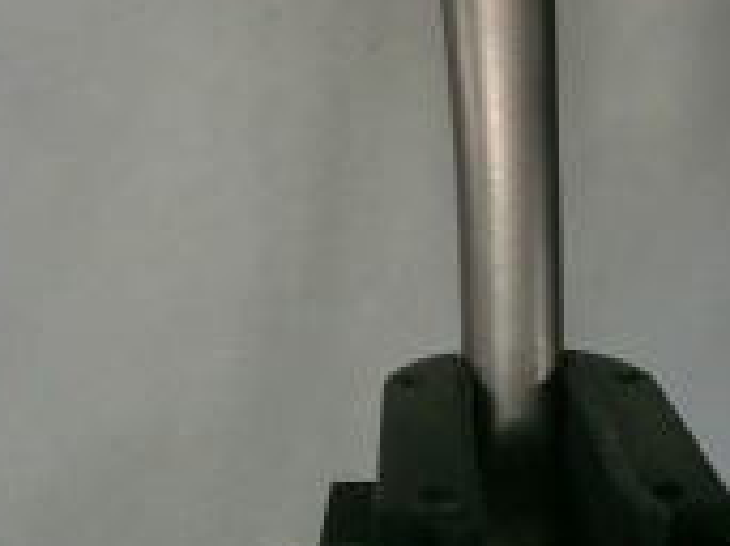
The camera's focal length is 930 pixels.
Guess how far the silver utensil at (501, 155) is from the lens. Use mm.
89 millimeters

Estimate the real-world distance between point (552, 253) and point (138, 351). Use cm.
7.7 centimeters

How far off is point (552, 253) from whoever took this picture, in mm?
90 millimeters

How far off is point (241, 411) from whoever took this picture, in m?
0.143 meters

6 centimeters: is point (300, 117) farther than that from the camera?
yes

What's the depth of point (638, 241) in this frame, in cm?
14.7 centimeters

